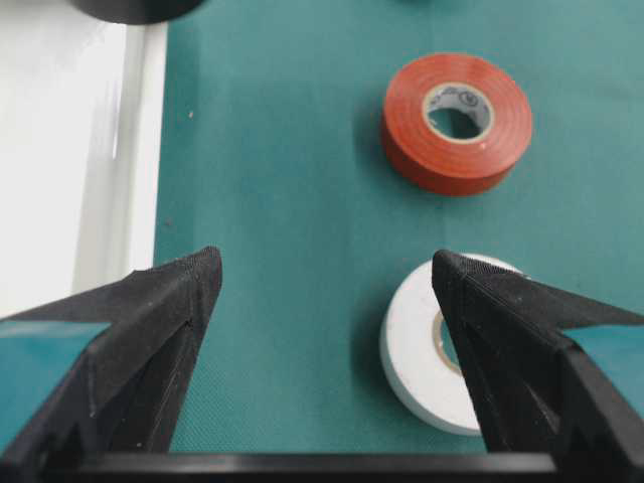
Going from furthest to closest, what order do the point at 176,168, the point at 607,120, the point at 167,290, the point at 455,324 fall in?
the point at 607,120 > the point at 176,168 > the point at 455,324 > the point at 167,290

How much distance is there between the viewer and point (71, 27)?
34.3 centimetres

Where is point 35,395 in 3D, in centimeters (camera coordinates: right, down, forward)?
(-3.7, 2.1, 8.6)

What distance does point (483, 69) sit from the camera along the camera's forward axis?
329mm

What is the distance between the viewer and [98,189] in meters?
0.30

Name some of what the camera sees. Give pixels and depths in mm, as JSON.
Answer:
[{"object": "white roll", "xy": [407, 352], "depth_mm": 264}, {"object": "red roll", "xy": [403, 130], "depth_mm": 311}]

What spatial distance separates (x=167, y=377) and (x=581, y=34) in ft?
1.12

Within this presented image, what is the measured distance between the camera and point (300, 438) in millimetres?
266

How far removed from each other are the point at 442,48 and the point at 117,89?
17.9cm

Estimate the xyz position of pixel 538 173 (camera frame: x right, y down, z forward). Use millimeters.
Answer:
(118, -33, 331)

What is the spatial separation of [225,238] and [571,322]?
0.22 meters

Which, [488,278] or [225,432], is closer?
[488,278]

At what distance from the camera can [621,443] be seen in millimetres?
78

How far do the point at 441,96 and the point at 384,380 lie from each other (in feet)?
0.48

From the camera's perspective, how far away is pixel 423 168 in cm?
30.5

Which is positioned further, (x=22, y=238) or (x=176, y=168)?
(x=176, y=168)

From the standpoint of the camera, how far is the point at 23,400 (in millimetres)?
85

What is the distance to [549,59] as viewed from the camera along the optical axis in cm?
36.4
